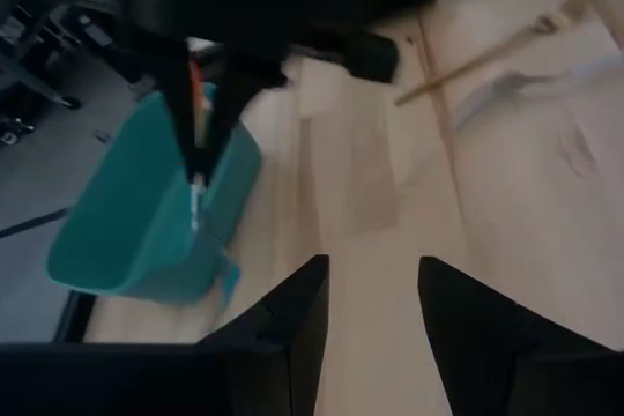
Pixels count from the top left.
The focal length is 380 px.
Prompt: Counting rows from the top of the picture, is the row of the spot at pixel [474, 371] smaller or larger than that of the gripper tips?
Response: larger

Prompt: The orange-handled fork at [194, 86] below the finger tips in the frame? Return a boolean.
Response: false

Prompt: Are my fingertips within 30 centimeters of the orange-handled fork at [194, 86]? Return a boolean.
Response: true

